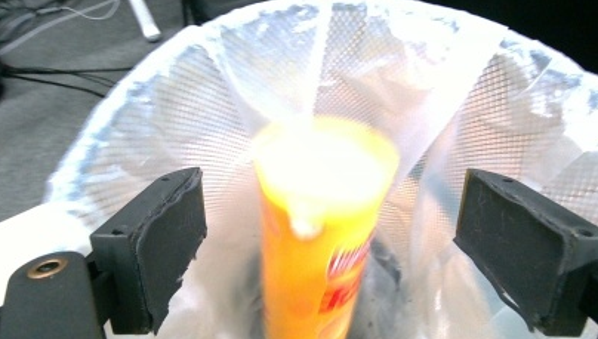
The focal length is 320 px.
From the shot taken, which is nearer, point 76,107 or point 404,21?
point 404,21

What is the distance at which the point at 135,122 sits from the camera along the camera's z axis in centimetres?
13.7

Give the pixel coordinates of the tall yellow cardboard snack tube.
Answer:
(321, 237)

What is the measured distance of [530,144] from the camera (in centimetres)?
16.8

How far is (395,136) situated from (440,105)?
0.041 meters

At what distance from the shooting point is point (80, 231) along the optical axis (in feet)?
0.349

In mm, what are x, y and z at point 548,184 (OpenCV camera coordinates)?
(131, 8, 165)

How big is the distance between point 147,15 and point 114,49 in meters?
0.246

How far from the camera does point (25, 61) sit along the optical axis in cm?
148.2

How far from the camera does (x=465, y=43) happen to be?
6.51 inches

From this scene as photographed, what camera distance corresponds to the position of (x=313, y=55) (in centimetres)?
19.0

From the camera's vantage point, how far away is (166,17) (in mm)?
1648

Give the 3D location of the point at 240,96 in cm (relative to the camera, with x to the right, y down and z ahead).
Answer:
(-3.4, -4.2, 18.6)

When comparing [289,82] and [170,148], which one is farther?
[289,82]

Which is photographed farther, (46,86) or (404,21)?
(46,86)

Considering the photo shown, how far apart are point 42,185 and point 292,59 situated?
53.16 inches

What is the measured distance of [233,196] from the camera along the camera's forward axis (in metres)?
0.224

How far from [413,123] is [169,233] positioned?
0.177m
